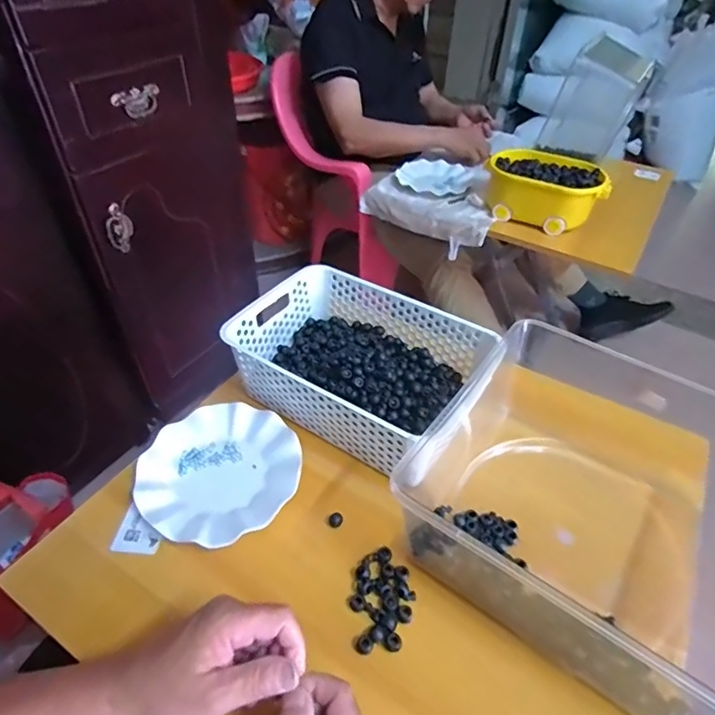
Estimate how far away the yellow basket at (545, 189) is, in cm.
106.4
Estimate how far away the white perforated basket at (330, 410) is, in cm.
64.7
